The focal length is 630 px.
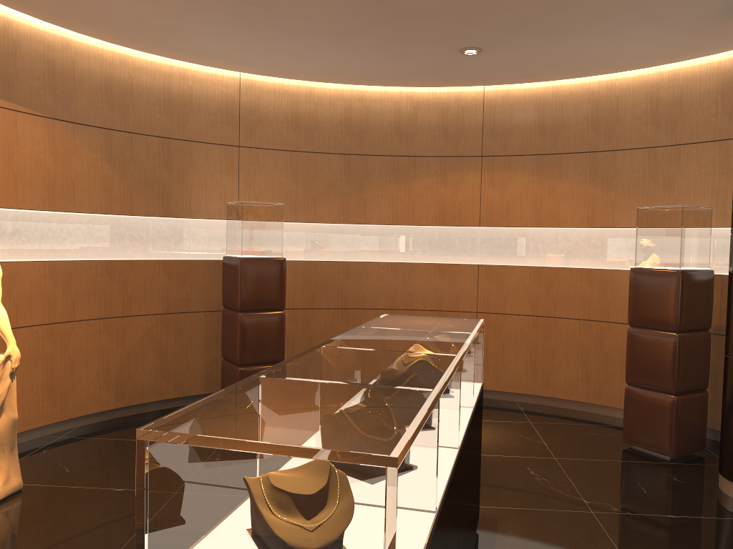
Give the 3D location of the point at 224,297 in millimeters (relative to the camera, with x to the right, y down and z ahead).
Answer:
(-1322, 210, 5905)

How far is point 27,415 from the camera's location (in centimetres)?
503

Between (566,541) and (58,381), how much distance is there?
410 centimetres

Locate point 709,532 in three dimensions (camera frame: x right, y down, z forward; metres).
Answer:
(2.01, 1.51, 3.73)

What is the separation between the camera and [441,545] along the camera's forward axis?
1.97 m

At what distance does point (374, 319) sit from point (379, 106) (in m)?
3.87

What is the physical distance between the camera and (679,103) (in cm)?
570

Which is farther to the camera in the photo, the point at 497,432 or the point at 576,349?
the point at 576,349

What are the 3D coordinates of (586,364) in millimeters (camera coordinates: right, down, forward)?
(2197, 904, 6335)

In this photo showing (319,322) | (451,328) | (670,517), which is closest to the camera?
(451,328)

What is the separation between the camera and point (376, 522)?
1292mm

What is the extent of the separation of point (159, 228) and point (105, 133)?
3.17ft

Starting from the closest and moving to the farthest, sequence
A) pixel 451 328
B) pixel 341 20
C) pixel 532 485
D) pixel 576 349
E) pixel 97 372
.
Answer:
1. pixel 451 328
2. pixel 532 485
3. pixel 341 20
4. pixel 97 372
5. pixel 576 349

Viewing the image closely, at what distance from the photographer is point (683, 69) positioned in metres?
5.67

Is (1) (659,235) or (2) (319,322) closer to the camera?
(1) (659,235)

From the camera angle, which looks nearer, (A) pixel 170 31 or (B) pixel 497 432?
(A) pixel 170 31

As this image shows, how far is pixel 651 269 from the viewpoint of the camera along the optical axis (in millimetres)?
5075

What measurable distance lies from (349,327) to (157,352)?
2.01 m

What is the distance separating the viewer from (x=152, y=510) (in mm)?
1421

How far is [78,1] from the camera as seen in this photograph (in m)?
4.47

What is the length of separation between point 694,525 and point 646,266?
2.08 metres

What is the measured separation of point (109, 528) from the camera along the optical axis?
11.8ft

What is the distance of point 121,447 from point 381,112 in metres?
4.16
